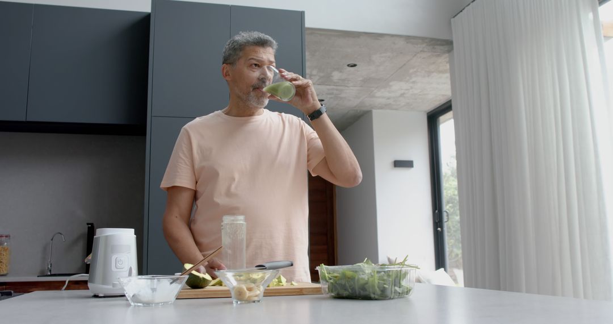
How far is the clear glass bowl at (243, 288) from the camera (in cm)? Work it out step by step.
Edges: (216, 274), (278, 271)
True size ≈ 11.5 cm
Size in pixels = √((278 − 216)² + (274 − 271)²) = 62 px
Focal length ≈ 540 px
Distance = focal length × true size ÷ size in pixels = 540 × 11.5 ÷ 62 = 100.2 cm
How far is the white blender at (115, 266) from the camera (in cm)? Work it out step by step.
Edges: (112, 227), (112, 296)
True size ≈ 16.2 cm
Size in pixels = 296 − 227 = 69 px
Distance = focal length × true size ÷ size in pixels = 540 × 16.2 ÷ 69 = 126.8 cm
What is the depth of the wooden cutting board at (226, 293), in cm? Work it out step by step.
Edges: (179, 293), (321, 289)
True size ≈ 31.0 cm
Size in pixels = √((321 − 179)² + (293 − 289)²) = 142 px
Distance = focal length × true size ÷ size in pixels = 540 × 31.0 ÷ 142 = 117.9 cm
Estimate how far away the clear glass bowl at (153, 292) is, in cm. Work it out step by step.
Edges: (119, 281), (185, 281)
True size ≈ 11.9 cm
Size in pixels = 185 − 119 = 66 px
Distance = focal length × true size ÷ size in pixels = 540 × 11.9 ÷ 66 = 97.4 cm
